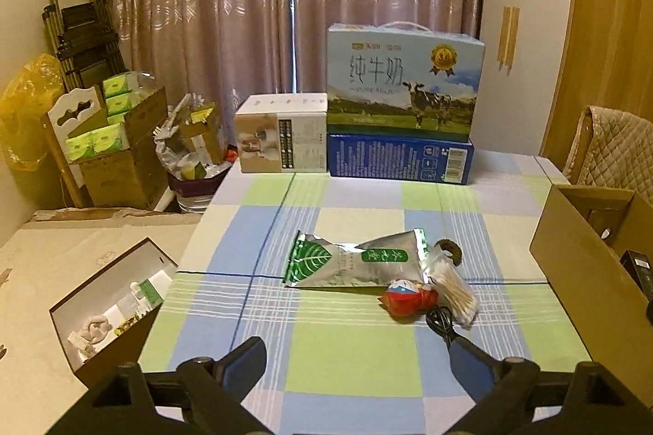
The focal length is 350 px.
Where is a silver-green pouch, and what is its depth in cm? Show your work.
Position in the image: (318, 263)
Endpoints: (288, 260), (424, 257)
Span in pixels = √((424 − 288)² + (260 − 257)²) = 136 px
True span ≈ 18.8 cm
Depth = focal length × true span / span in pixels = 350 × 18.8 / 136 = 48.4 cm
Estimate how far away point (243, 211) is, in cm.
58.1
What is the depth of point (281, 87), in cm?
148.9
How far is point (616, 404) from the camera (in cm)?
6.5
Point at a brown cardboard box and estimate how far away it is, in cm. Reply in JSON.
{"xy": [605, 304], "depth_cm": 34.5}
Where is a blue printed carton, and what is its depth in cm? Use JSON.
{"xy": [392, 82], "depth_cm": 54.5}
